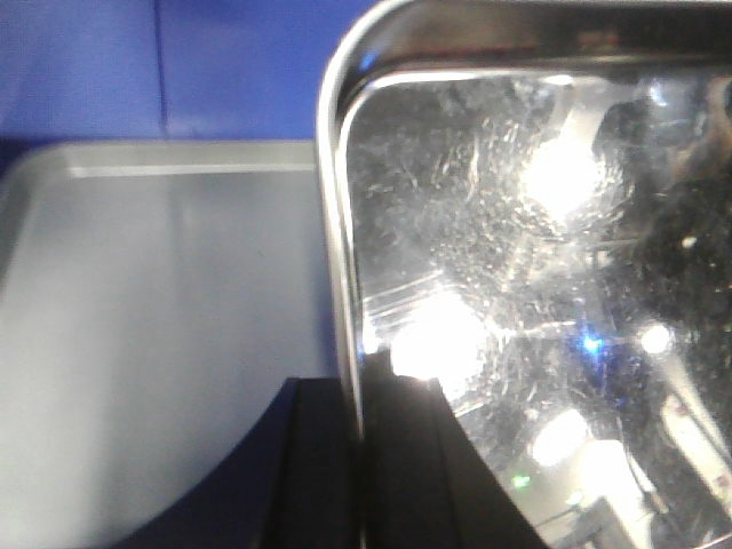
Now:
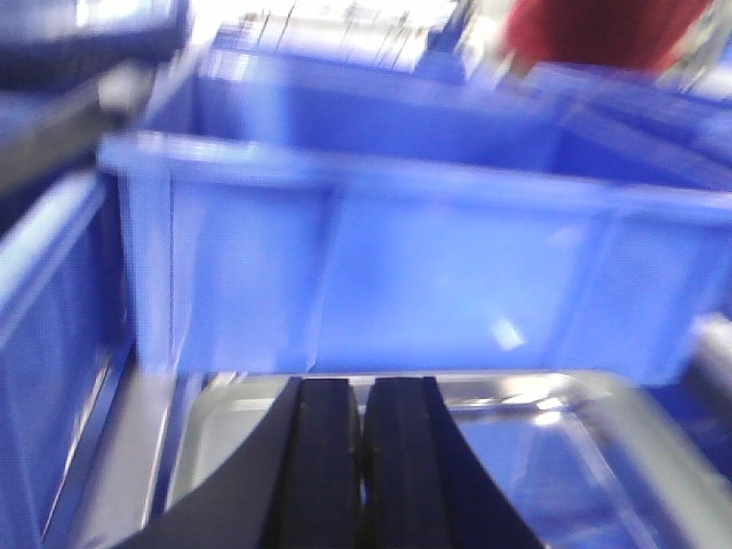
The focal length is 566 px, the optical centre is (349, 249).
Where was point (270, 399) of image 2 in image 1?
[85, 155]
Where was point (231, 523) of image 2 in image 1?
on the gripper
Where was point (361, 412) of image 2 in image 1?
on the gripper
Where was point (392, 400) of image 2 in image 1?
on the gripper
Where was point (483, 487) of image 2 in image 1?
on the gripper
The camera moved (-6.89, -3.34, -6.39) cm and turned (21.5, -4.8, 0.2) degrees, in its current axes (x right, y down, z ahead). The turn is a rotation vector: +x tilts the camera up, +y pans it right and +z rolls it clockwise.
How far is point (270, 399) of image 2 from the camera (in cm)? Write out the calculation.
In image 1: (85, 155)
Lens distortion: small
With the camera's turn undone = (85, 155) rotated by (-21.5, 4.8, -0.2) degrees = (139, 371)
Parallax in x = 139 - 270 = -131 px
Pixels from centre = 139 - 349 = -210 px
Depth = (focal length · move right - pixels from centre · move ahead) / parallax = (566 · (-6.89) - (-210) · (-6.39)) / (-131) = (-3899.74 - 1341.9) / (-131) = -5241.64 / (-131) = 40.0 cm
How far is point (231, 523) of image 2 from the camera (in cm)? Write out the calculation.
In image 1: it moves with the camera, so can't triangulate
Estimated depth ≈ 7.0 cm
